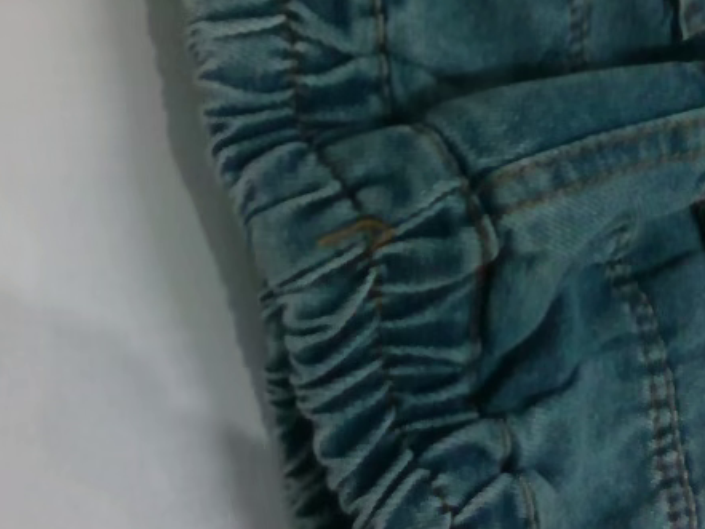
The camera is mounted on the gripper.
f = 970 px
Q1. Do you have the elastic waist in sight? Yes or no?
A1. Yes

